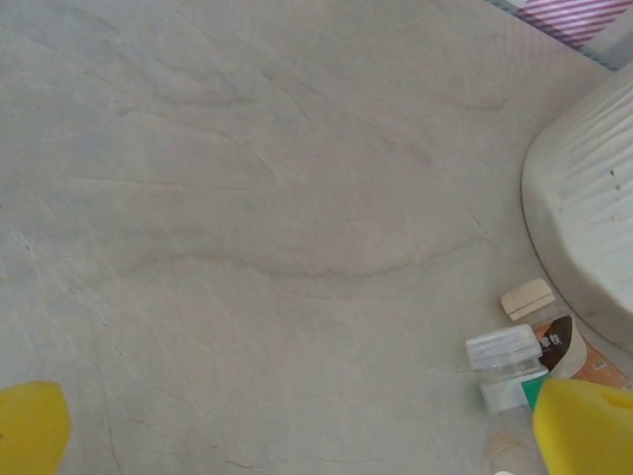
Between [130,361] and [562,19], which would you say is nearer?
[130,361]

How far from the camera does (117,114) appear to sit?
0.276 m

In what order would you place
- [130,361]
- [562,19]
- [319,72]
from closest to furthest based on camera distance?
[130,361]
[319,72]
[562,19]

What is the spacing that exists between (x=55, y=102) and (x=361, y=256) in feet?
0.682

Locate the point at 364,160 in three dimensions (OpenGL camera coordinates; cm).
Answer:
(3.4, 5.6, -33.6)

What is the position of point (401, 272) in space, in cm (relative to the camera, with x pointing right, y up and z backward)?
(5.7, -2.3, -31.5)

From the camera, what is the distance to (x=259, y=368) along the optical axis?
257 mm

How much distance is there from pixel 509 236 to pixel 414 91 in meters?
0.138

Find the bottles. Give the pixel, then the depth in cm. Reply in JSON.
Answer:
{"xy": [506, 361], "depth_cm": 27.8}

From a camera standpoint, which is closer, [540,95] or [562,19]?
[540,95]

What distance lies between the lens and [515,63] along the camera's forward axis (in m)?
0.448

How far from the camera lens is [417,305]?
1.019ft

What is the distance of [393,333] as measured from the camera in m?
0.296

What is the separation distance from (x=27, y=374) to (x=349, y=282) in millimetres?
181

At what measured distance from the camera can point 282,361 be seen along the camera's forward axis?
26.3 cm

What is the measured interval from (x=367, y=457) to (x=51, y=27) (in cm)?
31.9

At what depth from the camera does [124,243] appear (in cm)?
25.2

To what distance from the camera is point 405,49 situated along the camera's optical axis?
0.395 meters
